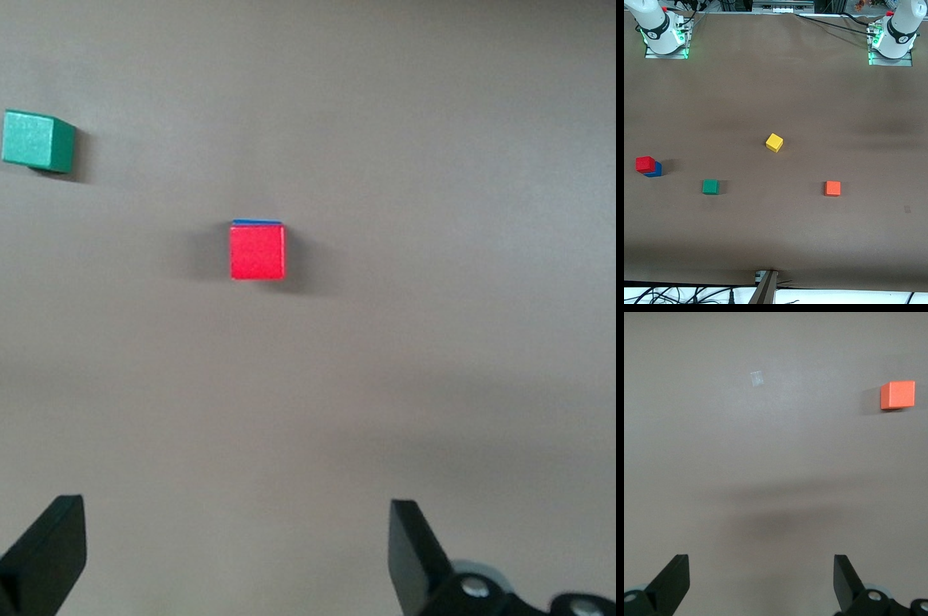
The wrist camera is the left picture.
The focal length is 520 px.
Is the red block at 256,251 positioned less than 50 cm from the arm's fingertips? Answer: yes
